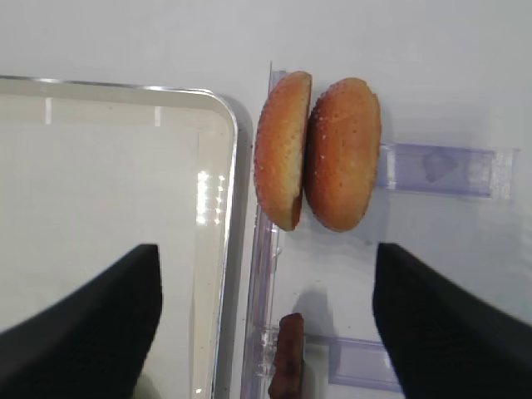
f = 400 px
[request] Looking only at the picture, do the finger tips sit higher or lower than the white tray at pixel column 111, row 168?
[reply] In the picture, the finger tips appear lower than the white tray at pixel column 111, row 168.
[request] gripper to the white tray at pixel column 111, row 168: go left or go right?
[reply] Looks like left.
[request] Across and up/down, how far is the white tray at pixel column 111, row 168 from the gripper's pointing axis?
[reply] It's 0.121 meters left and 0.036 meters down in the gripper's frame.
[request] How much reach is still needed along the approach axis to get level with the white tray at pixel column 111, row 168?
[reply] Roughly 0.197 meters.
